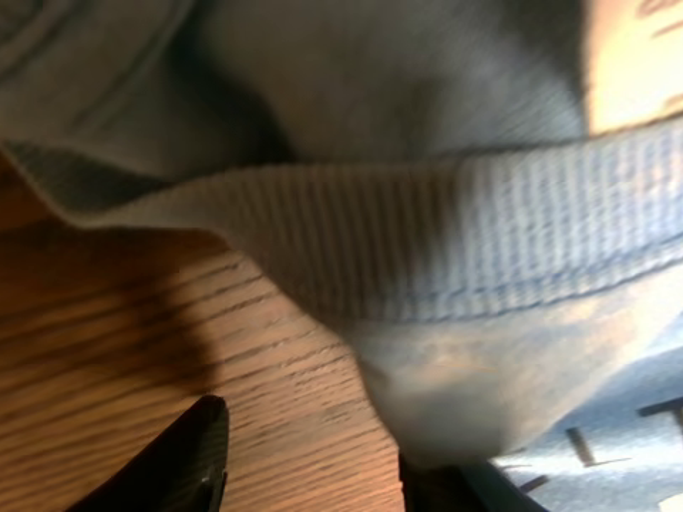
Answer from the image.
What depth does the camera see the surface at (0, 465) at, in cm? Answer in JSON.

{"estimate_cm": 9.8}

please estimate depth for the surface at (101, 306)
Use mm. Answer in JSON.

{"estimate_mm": 85}

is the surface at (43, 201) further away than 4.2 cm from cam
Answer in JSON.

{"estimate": true}

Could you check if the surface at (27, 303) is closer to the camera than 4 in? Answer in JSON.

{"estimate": true}

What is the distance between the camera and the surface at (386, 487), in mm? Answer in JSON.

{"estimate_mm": 134}

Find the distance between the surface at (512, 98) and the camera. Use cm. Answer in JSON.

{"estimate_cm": 5.4}

